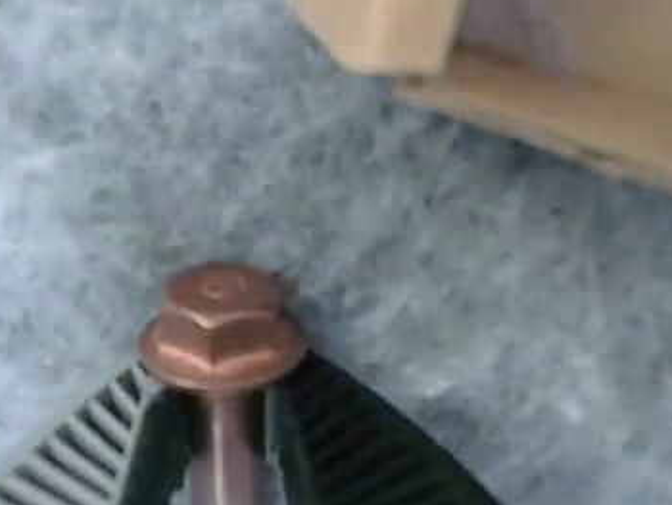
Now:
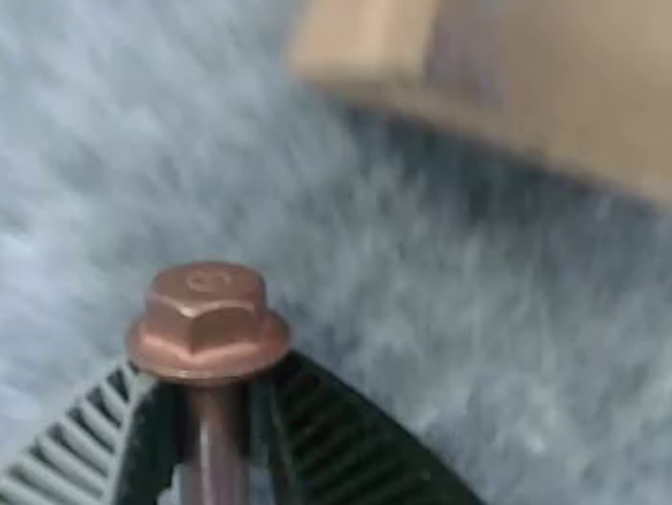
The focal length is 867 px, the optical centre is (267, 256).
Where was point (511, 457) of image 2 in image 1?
[543, 424]
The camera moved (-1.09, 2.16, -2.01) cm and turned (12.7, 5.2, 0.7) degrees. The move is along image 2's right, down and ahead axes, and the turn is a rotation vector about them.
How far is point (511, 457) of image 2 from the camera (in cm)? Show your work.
In image 1: (543, 424)
Lens distortion: small
With the camera's turn undone = (543, 424) rotated by (-12.7, -5.2, -0.7) degrees = (478, 626)
Shift in y = 626 − 457 = 169 px
Pixels from centre = 626 − 256 = 370 px
Depth = (focal length × move down − pixels from centre × move ahead) ÷ shift = (867 × 2.16 − 370 × (-2.01)) ÷ 169 = (1872.72 − (-743.7)) ÷ 169 = 2616.42 ÷ 169 = 15.5 cm
